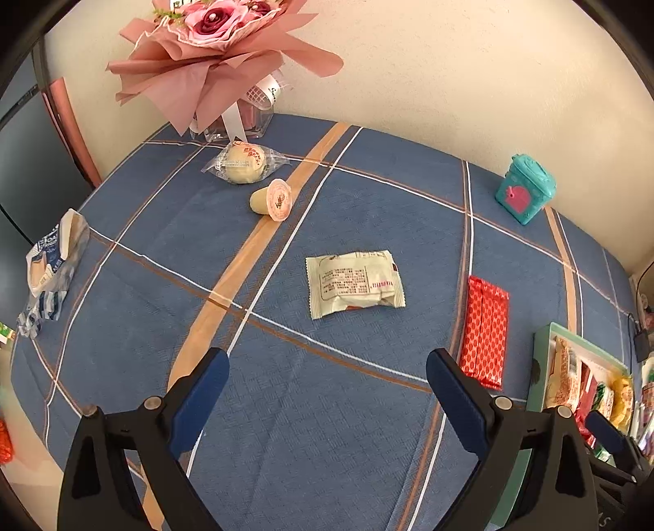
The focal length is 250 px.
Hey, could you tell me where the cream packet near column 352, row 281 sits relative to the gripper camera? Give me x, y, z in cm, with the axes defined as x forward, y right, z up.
(22.3, 2.4, 0.0)
